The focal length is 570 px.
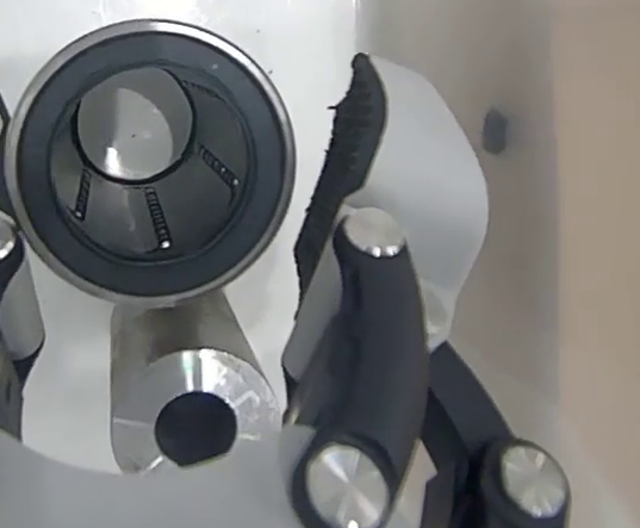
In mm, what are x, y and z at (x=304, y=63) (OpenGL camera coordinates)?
(-3, 57, -165)

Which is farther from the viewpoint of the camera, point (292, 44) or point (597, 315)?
point (292, 44)

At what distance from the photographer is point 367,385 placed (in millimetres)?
78

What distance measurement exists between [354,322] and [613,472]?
0.071 m

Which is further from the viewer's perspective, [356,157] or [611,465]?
[611,465]

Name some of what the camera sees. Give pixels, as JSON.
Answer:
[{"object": "large black-rimmed bearing", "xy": [153, 163]}]

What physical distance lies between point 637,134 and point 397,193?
0.039 m

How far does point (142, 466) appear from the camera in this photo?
13.3 cm

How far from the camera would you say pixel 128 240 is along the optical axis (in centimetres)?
10.4

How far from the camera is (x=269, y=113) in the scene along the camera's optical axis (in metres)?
0.099

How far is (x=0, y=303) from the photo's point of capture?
79 mm

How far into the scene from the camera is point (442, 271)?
0.327ft

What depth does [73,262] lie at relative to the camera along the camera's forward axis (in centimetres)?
9.6

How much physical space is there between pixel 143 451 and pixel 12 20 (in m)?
0.114

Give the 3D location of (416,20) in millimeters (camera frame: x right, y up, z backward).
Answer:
(26, 62, -149)

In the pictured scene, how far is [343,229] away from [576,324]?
0.192 ft

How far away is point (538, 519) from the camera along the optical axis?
0.272 ft

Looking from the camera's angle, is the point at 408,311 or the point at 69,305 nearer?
the point at 408,311
